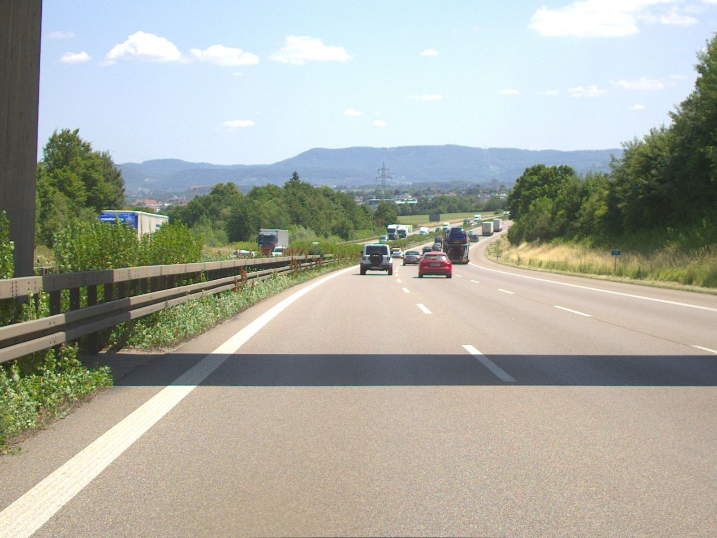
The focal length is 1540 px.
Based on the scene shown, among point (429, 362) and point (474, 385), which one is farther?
point (429, 362)

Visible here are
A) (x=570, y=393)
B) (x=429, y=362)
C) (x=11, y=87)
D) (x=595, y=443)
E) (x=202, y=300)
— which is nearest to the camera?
(x=595, y=443)

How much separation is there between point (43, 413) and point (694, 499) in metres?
5.64

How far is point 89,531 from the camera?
27.2ft

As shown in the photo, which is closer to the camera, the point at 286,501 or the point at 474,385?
the point at 286,501

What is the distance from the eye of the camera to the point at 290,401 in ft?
50.3

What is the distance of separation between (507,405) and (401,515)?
6.46 metres

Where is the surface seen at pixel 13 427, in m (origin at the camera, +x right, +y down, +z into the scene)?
(-2.53, 1.16, 11.25)

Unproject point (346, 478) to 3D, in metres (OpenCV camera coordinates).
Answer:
(-0.08, 1.39, 10.24)

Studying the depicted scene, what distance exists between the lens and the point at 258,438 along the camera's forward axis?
1236 cm

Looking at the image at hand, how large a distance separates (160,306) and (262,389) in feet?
24.1

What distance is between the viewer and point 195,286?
31.6 meters

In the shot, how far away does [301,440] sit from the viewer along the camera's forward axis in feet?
40.2

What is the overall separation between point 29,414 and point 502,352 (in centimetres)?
1156

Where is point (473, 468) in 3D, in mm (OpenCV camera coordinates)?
(813, 1401, 10854)

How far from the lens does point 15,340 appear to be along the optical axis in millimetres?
13554

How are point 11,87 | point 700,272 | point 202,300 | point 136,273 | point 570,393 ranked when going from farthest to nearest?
point 700,272 → point 202,300 → point 136,273 → point 11,87 → point 570,393

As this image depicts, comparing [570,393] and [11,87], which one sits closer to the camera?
[570,393]

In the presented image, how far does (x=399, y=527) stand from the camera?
27.7 ft

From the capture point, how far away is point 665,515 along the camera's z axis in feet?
29.2

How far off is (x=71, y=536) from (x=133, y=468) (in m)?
2.47

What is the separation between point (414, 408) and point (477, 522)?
6.10 metres

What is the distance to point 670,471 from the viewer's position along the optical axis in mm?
10708
